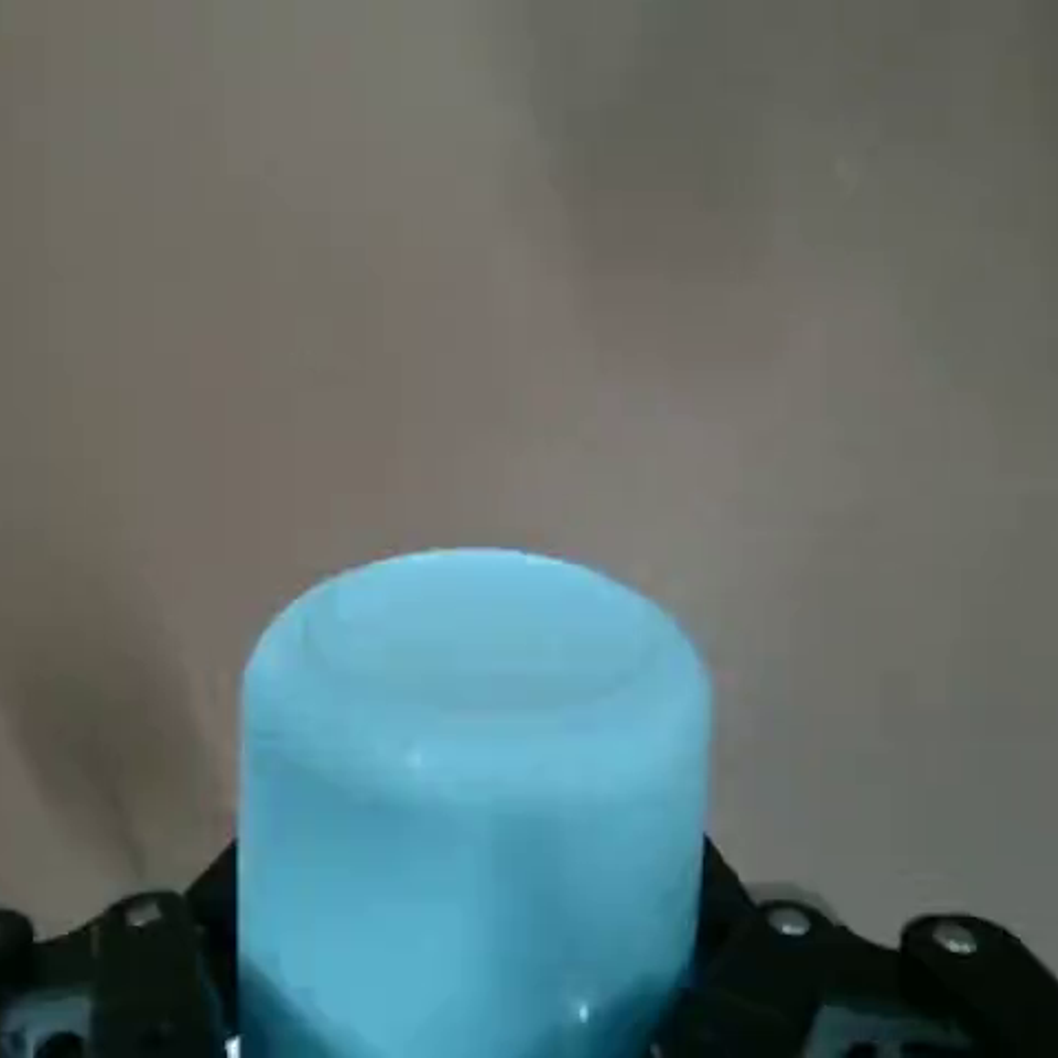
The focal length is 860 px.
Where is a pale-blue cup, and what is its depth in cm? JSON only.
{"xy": [474, 726], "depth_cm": 8.3}
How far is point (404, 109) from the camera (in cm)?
30.7
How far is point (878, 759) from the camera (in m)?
0.375
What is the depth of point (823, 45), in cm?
27.5
